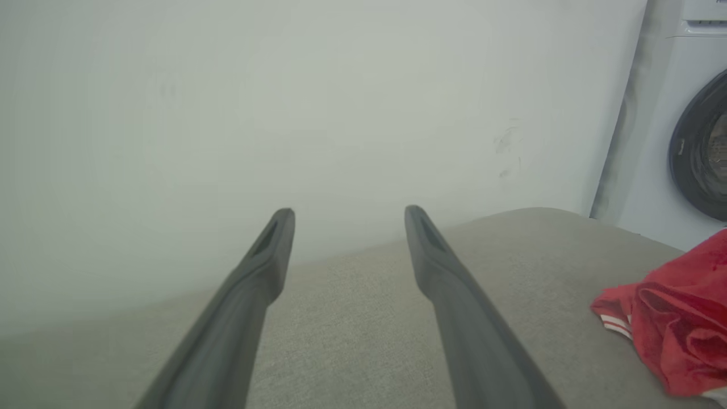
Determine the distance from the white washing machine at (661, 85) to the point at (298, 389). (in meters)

1.185 m

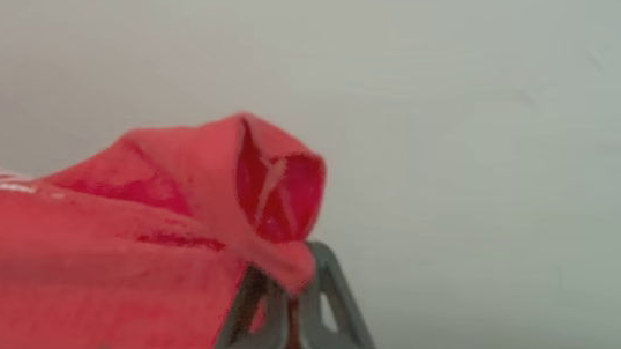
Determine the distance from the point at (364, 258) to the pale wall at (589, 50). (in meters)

0.176 m

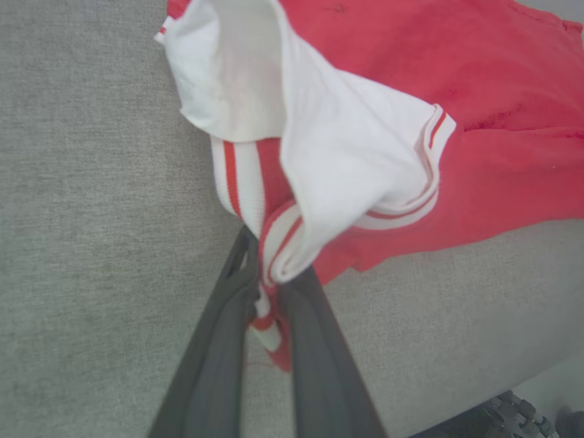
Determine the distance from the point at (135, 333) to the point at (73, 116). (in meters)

0.113 m

